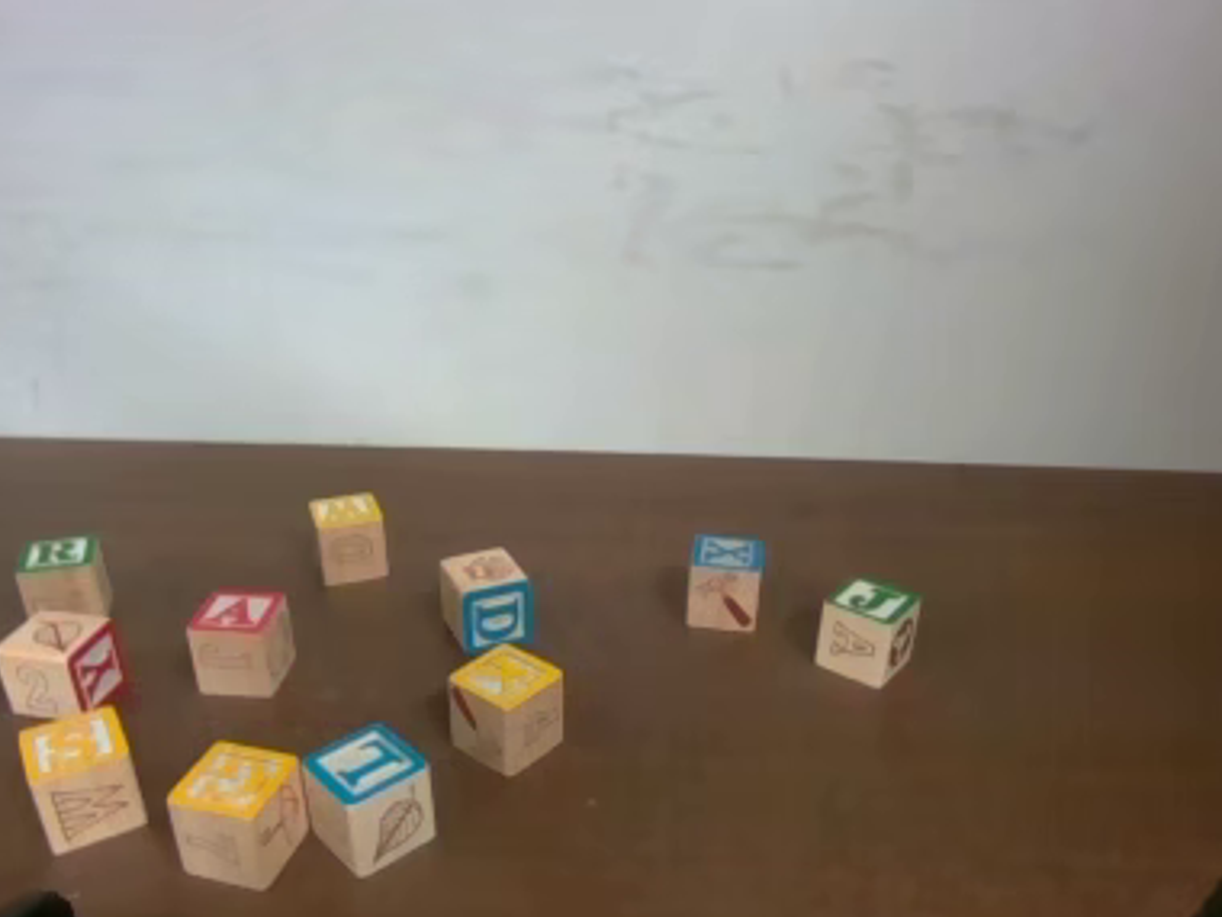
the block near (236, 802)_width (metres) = 0.044
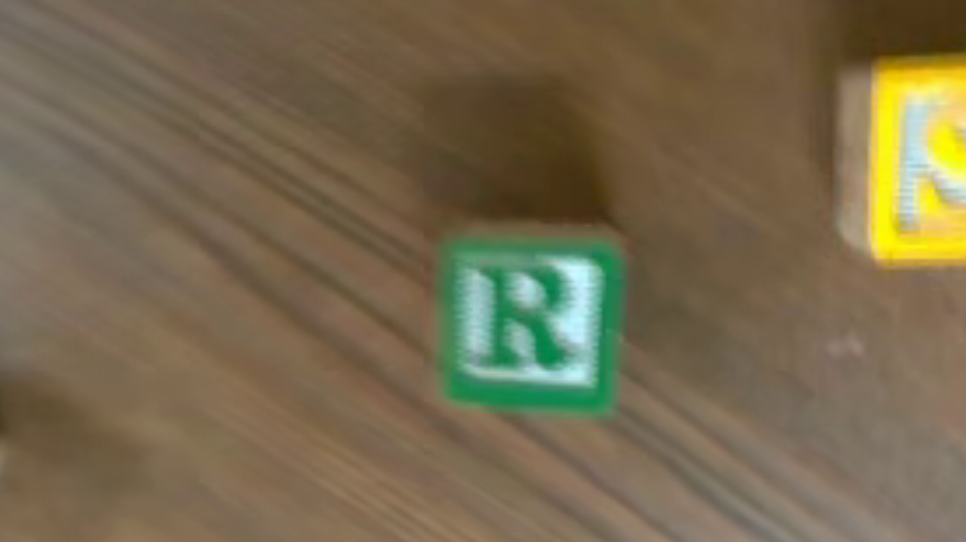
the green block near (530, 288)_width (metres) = 0.031
